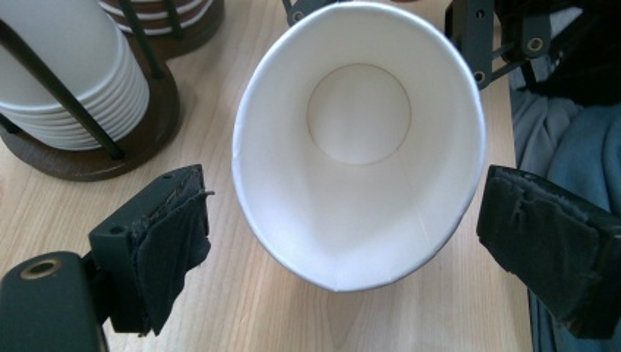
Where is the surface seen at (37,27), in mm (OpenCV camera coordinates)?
(-110, -60, 127)

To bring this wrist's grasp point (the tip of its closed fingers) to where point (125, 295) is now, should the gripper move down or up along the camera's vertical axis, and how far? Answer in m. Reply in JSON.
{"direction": "down", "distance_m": 0.023}

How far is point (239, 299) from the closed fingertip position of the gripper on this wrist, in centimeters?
11.6

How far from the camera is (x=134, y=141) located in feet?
0.664

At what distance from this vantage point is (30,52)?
0.115 m

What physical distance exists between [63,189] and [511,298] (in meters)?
0.299

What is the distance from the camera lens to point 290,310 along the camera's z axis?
0.622ft

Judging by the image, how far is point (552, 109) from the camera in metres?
0.281

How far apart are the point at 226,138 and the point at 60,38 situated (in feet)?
0.347

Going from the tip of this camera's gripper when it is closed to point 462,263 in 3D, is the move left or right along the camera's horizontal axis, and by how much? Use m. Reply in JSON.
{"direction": "right", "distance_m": 0.093}

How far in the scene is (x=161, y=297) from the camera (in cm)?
7.4

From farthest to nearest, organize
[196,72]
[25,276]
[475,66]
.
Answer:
[196,72], [475,66], [25,276]

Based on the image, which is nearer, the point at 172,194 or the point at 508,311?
the point at 172,194

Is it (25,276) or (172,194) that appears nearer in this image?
(25,276)

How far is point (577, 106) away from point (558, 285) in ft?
1.065

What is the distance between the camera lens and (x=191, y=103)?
23.1cm

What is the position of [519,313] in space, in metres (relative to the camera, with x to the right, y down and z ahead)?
(0.138, 0.091, 0.209)

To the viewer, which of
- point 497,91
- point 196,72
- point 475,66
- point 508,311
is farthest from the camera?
point 497,91

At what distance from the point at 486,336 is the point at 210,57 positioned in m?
0.276

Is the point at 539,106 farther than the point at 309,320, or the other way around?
the point at 539,106

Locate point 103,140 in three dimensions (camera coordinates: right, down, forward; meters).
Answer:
(-0.114, -0.020, 0.174)

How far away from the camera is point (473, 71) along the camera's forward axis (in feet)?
0.423

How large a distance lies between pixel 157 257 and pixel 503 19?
152mm

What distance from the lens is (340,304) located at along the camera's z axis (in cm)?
19.5

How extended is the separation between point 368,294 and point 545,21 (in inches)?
6.46

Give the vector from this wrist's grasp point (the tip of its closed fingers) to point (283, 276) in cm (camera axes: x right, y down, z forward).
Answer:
(-2.7, 6.0, 8.5)

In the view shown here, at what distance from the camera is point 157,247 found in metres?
0.073
